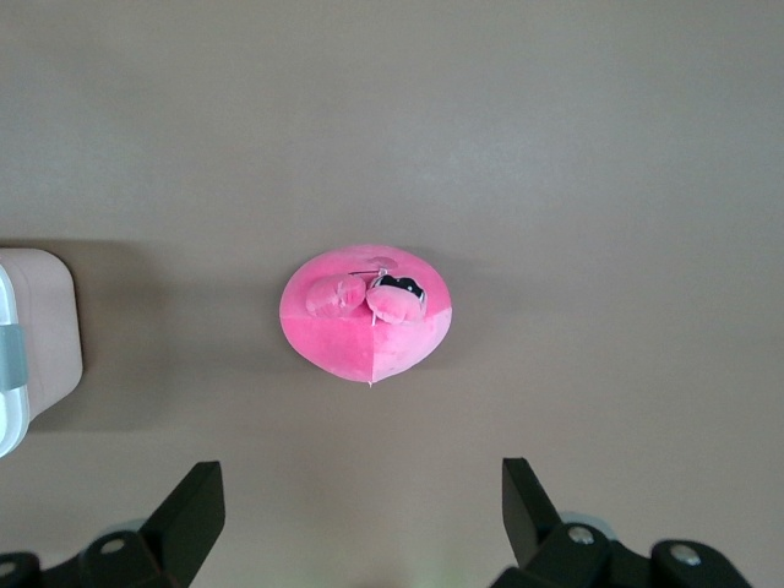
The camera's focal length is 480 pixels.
From this photo, how wide is the toy @ (365, 309) (millimeters)?
=> Probably around 176mm.
What is the depth value of the toy @ (365, 309) (millimeters)?
=> I'd estimate 438mm.
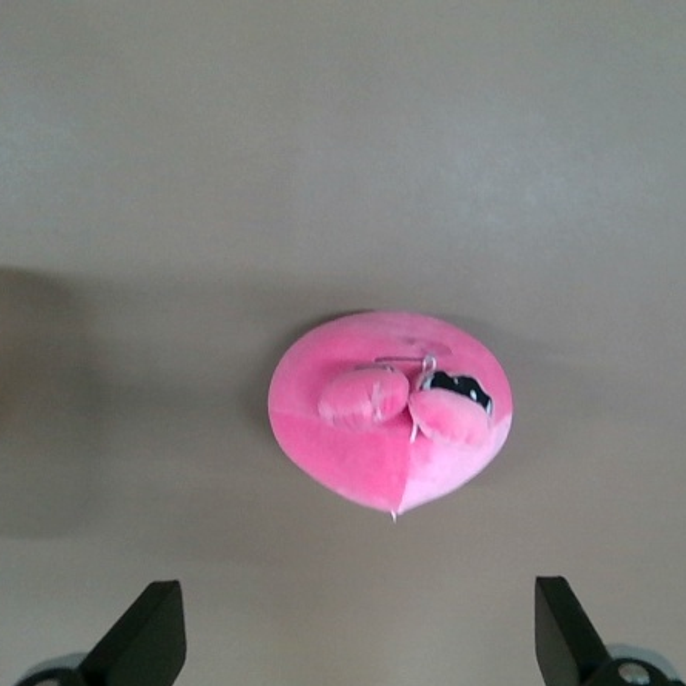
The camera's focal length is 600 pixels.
What is the depth value of the toy @ (390, 404) (millimeters)?
=> I'd estimate 357mm.
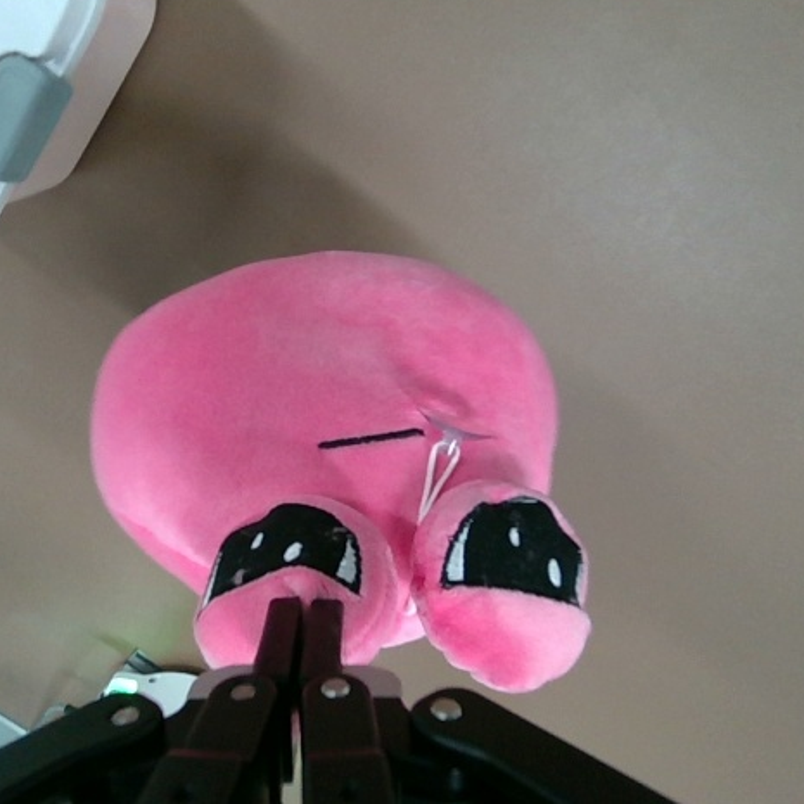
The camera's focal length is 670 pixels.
What is the depth value of the toy (millimeters)?
=> I'd estimate 219mm.
